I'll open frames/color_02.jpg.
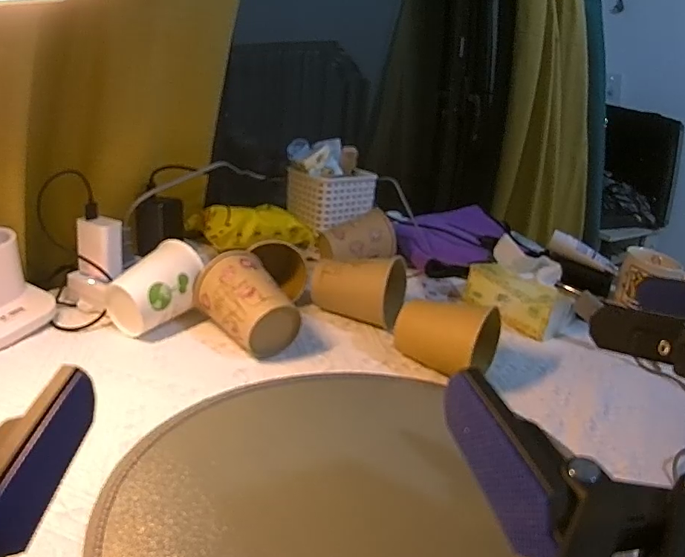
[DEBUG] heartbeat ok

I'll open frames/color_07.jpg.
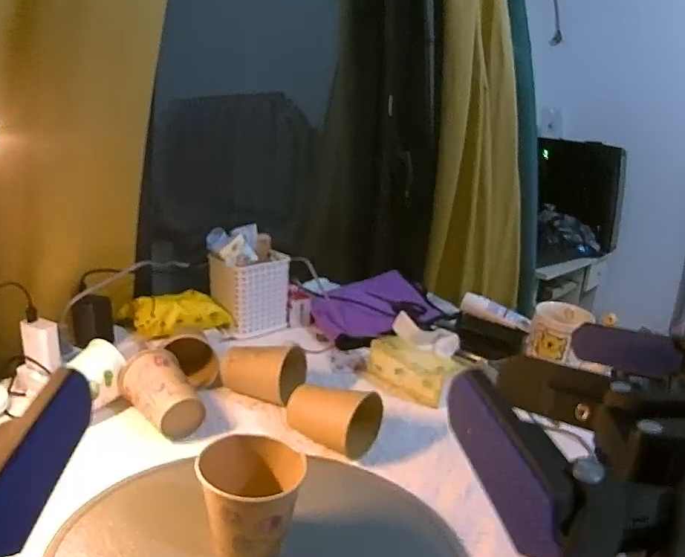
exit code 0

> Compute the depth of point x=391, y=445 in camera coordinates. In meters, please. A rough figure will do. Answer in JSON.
{"answer_m": 0.46}
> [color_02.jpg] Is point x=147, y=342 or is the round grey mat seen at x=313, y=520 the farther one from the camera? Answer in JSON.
{"answer": "point x=147, y=342"}
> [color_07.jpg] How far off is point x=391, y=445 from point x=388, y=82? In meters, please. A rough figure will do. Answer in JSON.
{"answer_m": 1.02}
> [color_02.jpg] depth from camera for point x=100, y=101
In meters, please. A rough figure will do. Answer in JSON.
{"answer_m": 0.38}
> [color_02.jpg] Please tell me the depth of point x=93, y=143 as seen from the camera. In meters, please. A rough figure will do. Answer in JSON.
{"answer_m": 0.39}
